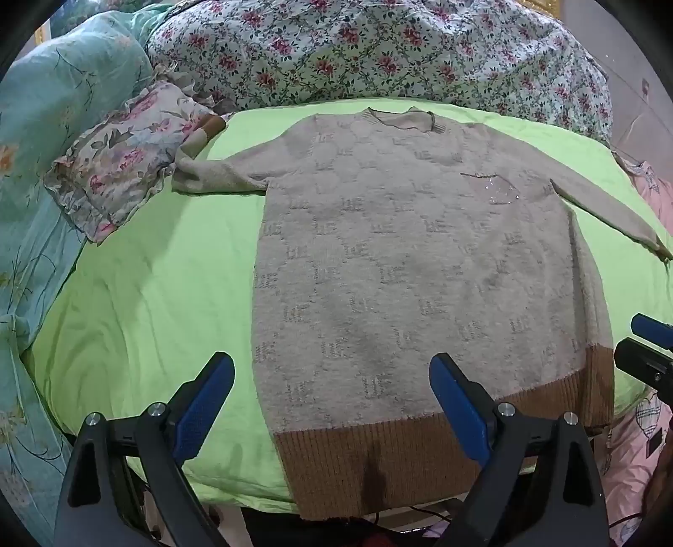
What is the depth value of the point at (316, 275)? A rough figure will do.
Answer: Around 0.26 m
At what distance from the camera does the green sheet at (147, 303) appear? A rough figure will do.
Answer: Around 0.26 m
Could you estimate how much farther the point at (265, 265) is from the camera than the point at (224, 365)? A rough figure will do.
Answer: Around 0.17 m
